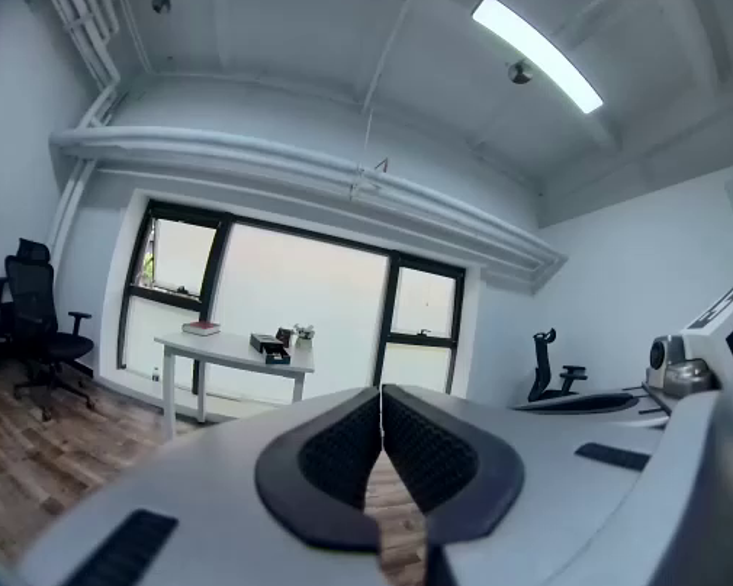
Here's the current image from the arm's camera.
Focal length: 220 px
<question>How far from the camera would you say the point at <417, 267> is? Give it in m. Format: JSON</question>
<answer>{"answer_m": 2.29}</answer>
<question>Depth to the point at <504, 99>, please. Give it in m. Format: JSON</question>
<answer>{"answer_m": 1.47}</answer>
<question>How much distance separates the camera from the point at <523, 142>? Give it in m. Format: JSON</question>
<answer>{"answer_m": 1.91}</answer>
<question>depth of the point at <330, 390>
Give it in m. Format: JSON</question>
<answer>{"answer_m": 2.08}</answer>
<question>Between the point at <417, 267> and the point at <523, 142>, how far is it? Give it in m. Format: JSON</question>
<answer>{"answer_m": 2.04}</answer>
